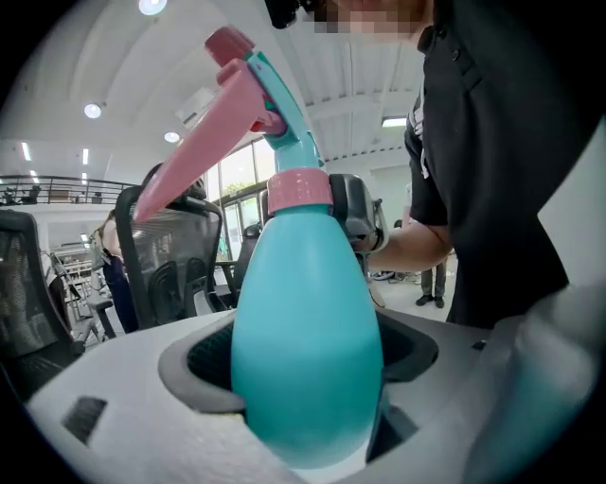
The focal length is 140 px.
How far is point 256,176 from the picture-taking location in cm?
421.8

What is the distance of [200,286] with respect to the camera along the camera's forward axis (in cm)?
49.0

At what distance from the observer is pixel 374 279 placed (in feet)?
8.790

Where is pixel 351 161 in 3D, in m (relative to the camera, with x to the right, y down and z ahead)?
(1.218, -2.029, 3.219)

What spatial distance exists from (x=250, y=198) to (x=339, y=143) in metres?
3.127

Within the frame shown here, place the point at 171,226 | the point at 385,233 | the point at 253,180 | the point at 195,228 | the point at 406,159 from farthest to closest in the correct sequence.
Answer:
the point at 253,180
the point at 406,159
the point at 195,228
the point at 171,226
the point at 385,233

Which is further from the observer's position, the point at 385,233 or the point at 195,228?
the point at 195,228

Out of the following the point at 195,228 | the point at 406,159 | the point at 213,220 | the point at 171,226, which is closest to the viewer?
the point at 171,226

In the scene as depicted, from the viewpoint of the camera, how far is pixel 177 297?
419 mm

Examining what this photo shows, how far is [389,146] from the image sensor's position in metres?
2.791

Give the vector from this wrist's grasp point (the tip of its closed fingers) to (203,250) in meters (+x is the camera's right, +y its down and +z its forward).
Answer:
(-0.483, -0.013, 0.489)

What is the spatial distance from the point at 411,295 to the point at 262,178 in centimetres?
468.5

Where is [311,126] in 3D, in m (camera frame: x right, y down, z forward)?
(0.114, -1.681, 1.744)

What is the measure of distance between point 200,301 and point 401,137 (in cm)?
411.7

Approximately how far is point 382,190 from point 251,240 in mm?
3239

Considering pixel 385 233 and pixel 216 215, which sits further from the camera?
pixel 216 215

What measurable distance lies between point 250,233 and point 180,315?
3.901ft

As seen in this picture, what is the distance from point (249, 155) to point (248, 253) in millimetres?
4312

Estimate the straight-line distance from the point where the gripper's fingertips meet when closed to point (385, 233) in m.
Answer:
0.117

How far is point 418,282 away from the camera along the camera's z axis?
208.1cm

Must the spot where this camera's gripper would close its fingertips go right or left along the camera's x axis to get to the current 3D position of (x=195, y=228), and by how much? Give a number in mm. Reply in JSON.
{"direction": "left", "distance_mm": 474}

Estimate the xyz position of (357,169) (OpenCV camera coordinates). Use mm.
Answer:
(1347, -1795, 3215)

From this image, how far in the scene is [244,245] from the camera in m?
1.564

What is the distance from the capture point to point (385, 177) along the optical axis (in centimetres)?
308.4

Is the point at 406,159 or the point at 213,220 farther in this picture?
the point at 406,159

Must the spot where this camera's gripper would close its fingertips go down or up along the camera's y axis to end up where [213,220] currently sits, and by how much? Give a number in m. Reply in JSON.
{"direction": "up", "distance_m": 0.158}

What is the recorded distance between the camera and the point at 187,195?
0.420 meters
